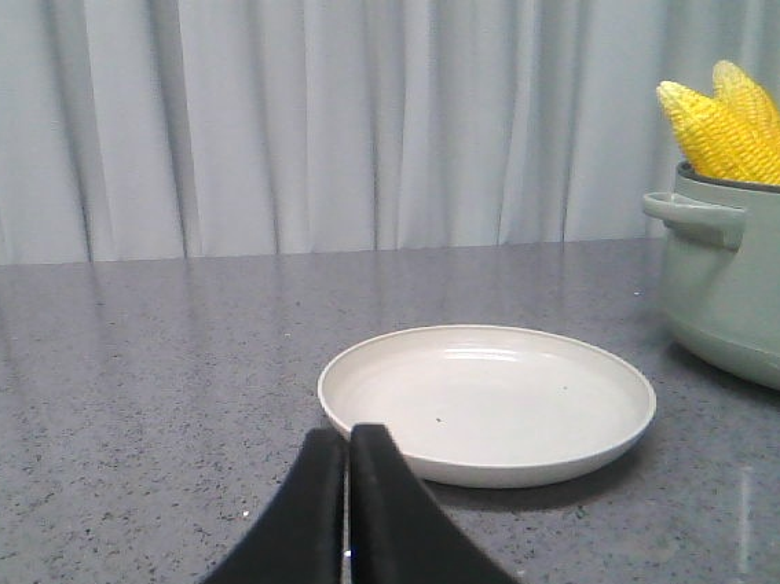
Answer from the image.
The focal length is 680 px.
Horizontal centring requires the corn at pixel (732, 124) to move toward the left.
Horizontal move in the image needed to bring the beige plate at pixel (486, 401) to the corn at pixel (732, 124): right.
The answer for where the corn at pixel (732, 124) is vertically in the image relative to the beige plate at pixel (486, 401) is up.
